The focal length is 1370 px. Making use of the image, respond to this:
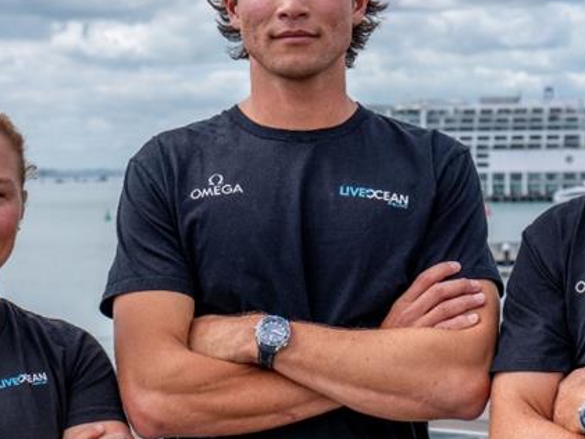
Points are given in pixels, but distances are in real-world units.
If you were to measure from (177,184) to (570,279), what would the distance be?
0.81 metres

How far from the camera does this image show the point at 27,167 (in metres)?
2.70

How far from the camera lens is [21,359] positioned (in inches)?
101

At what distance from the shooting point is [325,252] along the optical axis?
271 cm

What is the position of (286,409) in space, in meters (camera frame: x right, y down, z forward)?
(-0.01, 0.36, 2.61)

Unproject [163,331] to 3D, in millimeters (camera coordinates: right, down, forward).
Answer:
(-256, 221, 2703)

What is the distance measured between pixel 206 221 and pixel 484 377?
2.07 feet

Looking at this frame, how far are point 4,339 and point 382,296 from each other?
74 centimetres

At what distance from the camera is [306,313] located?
8.82ft

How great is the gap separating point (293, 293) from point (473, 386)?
40cm

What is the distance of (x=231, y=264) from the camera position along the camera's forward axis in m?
2.72

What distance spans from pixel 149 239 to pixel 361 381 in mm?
527

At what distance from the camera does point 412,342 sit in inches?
103

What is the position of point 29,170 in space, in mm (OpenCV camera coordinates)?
(-520, -97, 2726)

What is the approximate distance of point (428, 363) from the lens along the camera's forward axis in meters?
2.62

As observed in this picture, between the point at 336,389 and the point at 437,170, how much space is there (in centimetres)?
54

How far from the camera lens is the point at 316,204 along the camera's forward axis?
8.93 ft

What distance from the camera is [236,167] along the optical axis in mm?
2762
